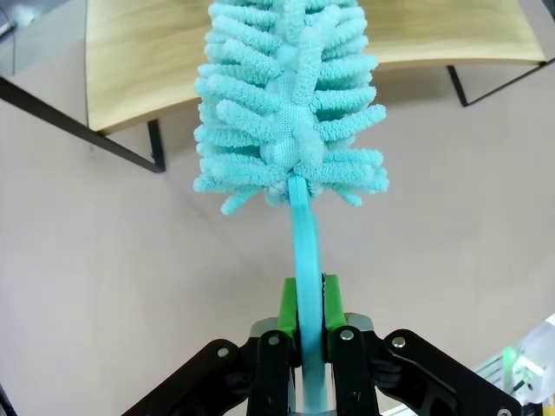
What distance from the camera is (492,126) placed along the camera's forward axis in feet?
1.206

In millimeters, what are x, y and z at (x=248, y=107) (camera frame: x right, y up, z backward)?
(-10, 33, -95)

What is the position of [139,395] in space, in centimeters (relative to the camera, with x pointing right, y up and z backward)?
(-17.9, -23.4, -32.6)

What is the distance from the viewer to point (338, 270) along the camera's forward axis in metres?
0.347

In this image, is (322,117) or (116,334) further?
(116,334)

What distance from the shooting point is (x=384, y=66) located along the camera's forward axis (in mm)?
193

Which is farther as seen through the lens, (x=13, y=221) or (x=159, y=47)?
(x=13, y=221)

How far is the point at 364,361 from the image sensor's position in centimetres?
8.4

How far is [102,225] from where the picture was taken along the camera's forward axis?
327 millimetres

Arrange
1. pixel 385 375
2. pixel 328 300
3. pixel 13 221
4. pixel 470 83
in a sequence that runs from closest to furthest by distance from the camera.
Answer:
pixel 385 375 < pixel 328 300 < pixel 13 221 < pixel 470 83

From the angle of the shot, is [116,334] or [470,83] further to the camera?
[470,83]

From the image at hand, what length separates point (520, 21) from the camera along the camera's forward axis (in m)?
0.202

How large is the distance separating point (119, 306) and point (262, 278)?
17.5cm

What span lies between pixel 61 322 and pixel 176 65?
35.0cm

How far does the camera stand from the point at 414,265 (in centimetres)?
35.4

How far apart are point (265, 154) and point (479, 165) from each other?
384 millimetres

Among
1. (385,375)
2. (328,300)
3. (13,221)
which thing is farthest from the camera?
(13,221)

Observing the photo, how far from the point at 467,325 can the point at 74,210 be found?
1.746 feet

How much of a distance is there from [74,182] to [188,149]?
0.152 m

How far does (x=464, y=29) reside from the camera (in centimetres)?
19.4

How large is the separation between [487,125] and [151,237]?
18.34 inches

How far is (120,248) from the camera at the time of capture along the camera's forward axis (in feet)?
1.078

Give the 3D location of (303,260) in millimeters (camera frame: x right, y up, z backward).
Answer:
(9, -17, -113)
